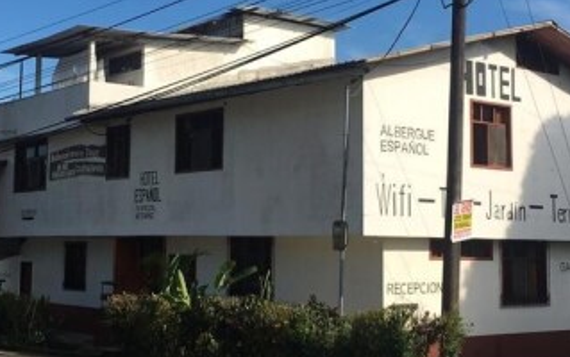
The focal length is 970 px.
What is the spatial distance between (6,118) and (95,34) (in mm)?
4708

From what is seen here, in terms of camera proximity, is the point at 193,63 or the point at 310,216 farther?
the point at 193,63

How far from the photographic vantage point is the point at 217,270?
2345 centimetres

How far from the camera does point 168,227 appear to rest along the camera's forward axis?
2365 centimetres

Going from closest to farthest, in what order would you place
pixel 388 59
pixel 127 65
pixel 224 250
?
1. pixel 388 59
2. pixel 224 250
3. pixel 127 65

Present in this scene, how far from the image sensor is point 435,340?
15671 millimetres

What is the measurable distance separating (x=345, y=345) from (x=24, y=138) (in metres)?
16.9

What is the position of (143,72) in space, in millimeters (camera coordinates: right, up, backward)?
(-4185, 3150, -28351)

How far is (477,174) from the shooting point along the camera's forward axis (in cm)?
2108

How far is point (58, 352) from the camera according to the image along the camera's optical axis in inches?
884

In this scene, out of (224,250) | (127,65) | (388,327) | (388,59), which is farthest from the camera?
(127,65)

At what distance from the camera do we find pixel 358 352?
15837mm

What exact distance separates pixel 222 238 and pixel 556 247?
8018 mm

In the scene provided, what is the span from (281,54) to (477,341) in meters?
13.7

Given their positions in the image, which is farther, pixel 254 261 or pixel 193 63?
pixel 193 63

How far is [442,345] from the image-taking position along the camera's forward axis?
1552 cm

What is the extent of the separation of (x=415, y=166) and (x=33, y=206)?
1412cm

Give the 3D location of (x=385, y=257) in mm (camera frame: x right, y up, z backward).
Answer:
(2035, -1619, -19922)

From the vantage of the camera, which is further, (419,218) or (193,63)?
(193,63)

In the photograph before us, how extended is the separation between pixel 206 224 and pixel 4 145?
11.6 meters

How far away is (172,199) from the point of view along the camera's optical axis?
2366cm

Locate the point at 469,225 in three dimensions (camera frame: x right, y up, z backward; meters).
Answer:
(2.96, -0.76, -15.79)

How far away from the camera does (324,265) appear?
20951 mm
